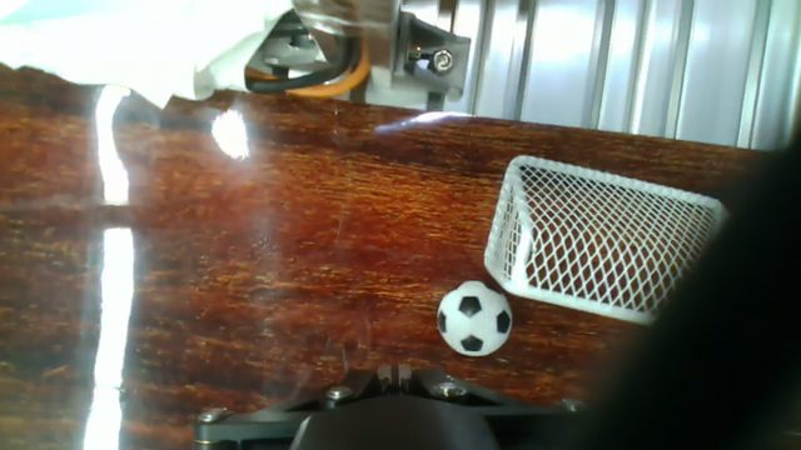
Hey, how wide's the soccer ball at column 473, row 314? 3.4 centimeters
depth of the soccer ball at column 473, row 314 25.7 centimeters
